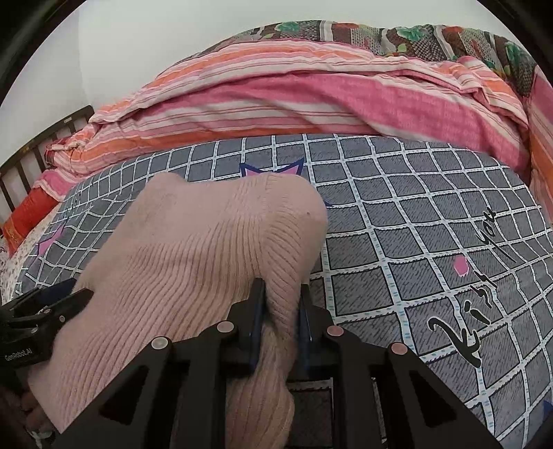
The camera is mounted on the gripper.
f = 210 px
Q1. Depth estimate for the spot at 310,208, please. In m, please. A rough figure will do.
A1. 0.13 m

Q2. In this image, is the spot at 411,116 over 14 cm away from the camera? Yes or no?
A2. yes

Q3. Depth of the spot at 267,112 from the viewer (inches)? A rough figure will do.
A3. 12 in

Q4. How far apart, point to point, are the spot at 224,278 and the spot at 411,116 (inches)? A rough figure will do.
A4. 13 in

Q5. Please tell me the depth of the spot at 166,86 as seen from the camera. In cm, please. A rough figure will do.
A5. 30 cm

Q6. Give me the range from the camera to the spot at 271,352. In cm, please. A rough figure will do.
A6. 9 cm

